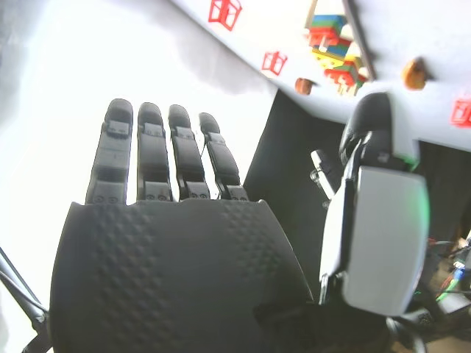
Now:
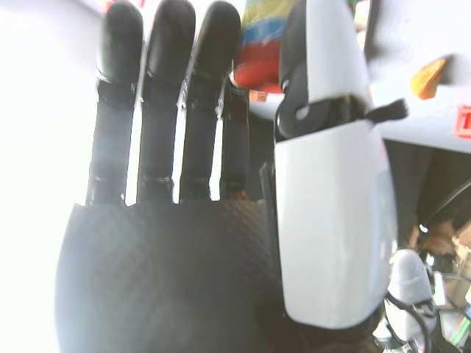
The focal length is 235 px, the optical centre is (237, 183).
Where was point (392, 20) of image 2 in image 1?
[373, 35]
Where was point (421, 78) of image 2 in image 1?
[404, 73]
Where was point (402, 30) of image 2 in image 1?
[381, 40]
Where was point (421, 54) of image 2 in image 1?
[401, 56]
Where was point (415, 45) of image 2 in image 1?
[394, 50]
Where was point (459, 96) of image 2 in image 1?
[449, 92]
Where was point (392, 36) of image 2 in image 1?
[378, 44]
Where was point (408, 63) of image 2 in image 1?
[398, 63]
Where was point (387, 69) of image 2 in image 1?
[387, 68]
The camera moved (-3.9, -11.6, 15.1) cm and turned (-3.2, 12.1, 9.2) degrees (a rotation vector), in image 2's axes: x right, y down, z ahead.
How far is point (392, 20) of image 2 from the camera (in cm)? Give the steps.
Same point in image 1: (373, 35)
Lens distortion: too large to triangulate
Depth by eye ≈ 17.5 cm
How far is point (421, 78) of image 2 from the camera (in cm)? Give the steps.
Same point in image 1: (404, 73)
Lens distortion: too large to triangulate
Depth by eye ≈ 22.9 cm
